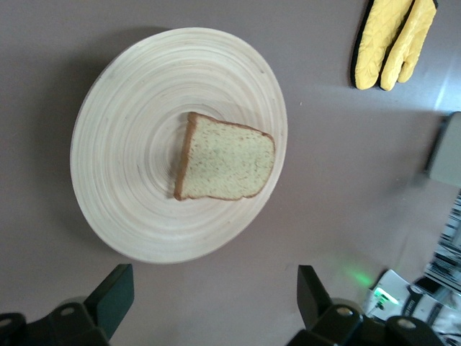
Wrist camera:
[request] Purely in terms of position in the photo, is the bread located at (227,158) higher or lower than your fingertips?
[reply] higher
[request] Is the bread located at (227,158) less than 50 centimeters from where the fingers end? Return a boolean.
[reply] true
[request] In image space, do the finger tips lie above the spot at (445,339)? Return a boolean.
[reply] true
